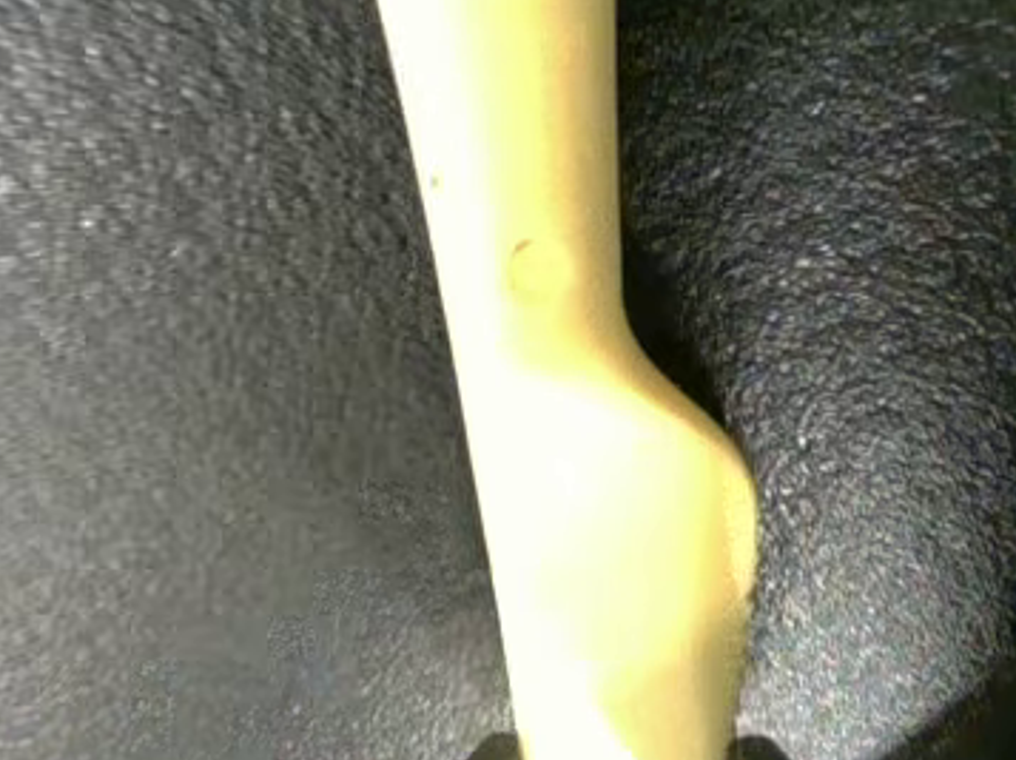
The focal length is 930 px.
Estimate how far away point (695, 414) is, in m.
0.074
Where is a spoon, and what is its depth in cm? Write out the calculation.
Pixel: (579, 505)
Opposite edges: (472, 451), (702, 411)
Span in the image = √((702 − 472)² + (451 − 411)²) = 233 px
True span ≈ 1.9 cm
Depth = focal length × true span / span in the image = 930 × 1.9 / 233 = 7.6 cm
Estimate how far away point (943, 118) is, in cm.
6.4
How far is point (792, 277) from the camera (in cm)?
7.0
